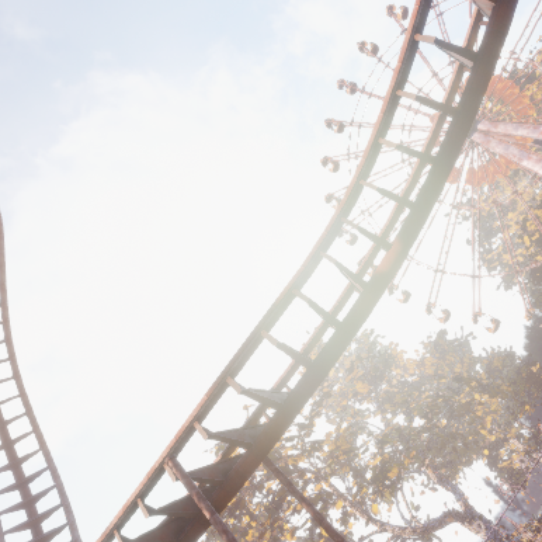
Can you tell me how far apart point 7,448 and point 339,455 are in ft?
104

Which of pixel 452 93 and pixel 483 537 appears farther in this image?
pixel 483 537

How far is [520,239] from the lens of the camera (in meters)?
55.1

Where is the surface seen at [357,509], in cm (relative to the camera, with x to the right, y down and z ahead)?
(854, 2289, 4400)

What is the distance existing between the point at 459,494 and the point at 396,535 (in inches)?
371

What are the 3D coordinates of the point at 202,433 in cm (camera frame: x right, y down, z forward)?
(-111, 271, 773)

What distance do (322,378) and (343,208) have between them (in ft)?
10.1

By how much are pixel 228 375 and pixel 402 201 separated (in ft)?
14.2

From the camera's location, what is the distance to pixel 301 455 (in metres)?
41.0

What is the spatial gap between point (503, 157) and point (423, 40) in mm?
47294

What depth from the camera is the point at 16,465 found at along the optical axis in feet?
61.3

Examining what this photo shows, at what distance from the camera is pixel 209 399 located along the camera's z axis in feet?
25.4

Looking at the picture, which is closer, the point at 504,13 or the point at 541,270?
the point at 504,13

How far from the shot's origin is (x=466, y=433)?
62.8 meters

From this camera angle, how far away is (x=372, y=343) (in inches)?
2283

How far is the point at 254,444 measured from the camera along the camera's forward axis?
27.2ft

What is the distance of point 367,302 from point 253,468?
3.63 metres

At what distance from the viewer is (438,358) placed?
245 ft

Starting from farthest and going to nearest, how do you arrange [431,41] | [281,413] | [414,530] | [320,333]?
1. [414,530]
2. [320,333]
3. [281,413]
4. [431,41]

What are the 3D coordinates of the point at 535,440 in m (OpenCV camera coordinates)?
(39.52, 25.00, 65.80)

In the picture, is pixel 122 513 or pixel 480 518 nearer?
pixel 122 513

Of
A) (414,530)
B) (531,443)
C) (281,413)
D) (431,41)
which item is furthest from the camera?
(531,443)

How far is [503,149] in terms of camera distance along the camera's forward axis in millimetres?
45491
